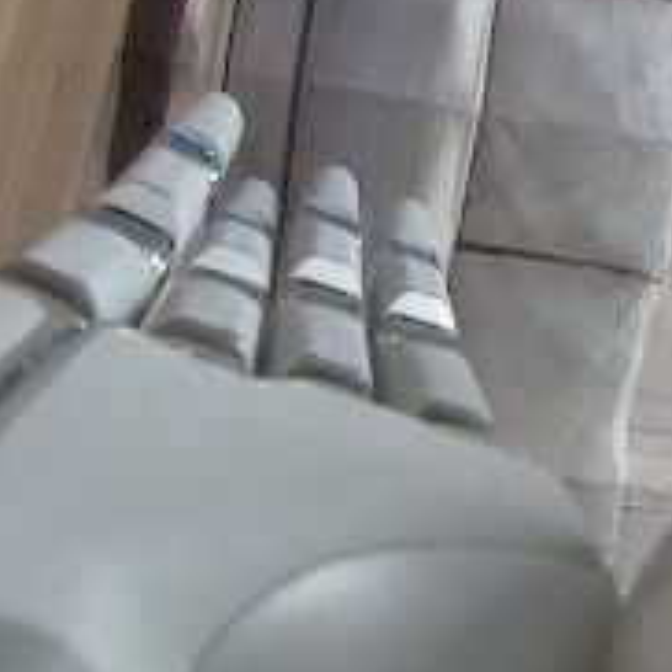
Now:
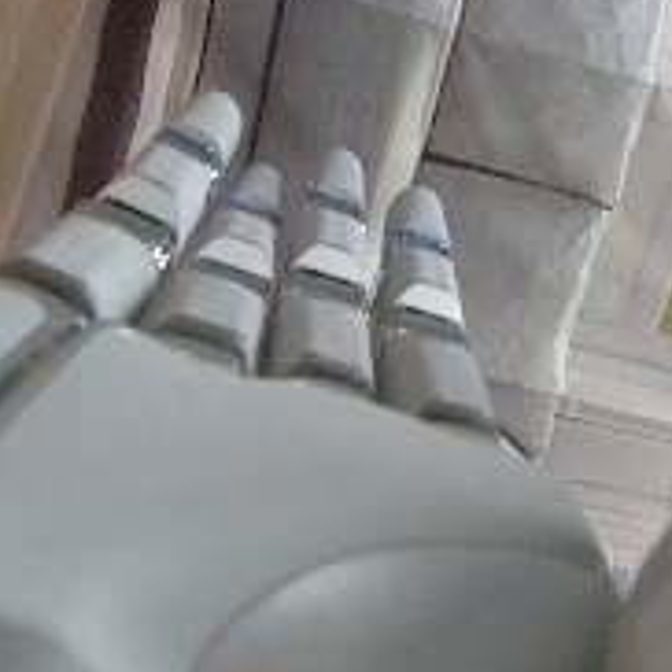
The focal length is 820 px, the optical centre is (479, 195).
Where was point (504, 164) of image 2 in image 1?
[541, 245]
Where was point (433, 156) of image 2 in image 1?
[467, 245]
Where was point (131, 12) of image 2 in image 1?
[138, 126]
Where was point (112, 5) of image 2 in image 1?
[118, 127]
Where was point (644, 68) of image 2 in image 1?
out of view
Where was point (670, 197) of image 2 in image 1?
out of view
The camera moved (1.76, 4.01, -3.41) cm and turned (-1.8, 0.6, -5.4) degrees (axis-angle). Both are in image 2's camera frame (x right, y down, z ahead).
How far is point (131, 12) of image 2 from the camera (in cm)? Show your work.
Same point in image 1: (138, 126)
Lens distortion: small, but non-square pixels can throw off triangulation
Estimated depth: about 55.5 cm
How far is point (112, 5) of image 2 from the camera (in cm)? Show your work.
Same point in image 1: (118, 127)
Lens distortion: small, but non-square pixels can throw off triangulation
Estimated depth: about 55.3 cm
